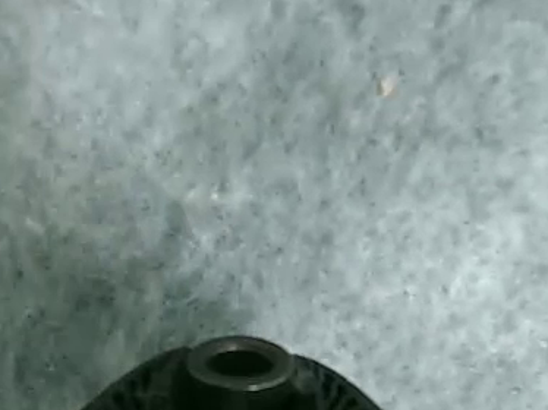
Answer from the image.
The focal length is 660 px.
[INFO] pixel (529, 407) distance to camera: 146mm.
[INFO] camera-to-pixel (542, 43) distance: 134mm.
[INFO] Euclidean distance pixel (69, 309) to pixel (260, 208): 54mm.
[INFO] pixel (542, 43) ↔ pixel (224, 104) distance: 66mm.
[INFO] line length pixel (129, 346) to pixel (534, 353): 93mm.
